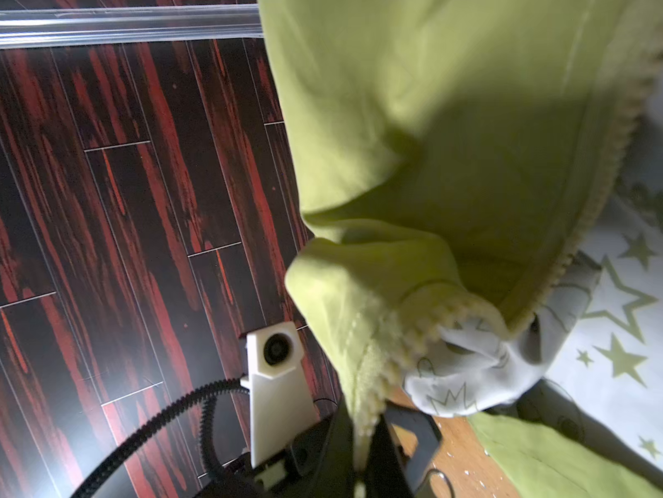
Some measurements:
| the spot at [550, 41]/the spot at [510, 452] closer to camera | The spot at [550, 41]. |
| farther one between the spot at [630, 448] and the spot at [291, 382] | The spot at [291, 382]. |
| depth to the spot at [71, 382] | 0.596 meters. |
| the spot at [46, 344] camera depth | 0.582 meters. |
| camera depth of the spot at [29, 25] | 0.526 meters. |
